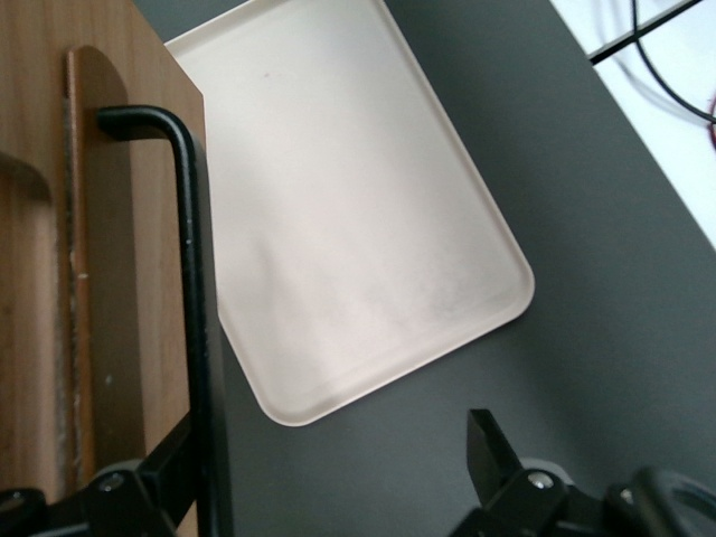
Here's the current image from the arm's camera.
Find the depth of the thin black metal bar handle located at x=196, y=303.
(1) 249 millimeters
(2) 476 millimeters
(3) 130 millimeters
3
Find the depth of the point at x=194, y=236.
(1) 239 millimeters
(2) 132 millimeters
2
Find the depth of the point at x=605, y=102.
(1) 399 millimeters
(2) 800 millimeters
1
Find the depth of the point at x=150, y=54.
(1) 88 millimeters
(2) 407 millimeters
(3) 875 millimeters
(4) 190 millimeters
4
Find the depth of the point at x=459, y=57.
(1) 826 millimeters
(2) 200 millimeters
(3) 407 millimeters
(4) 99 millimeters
3
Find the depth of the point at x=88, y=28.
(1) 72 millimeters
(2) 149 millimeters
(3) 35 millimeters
2
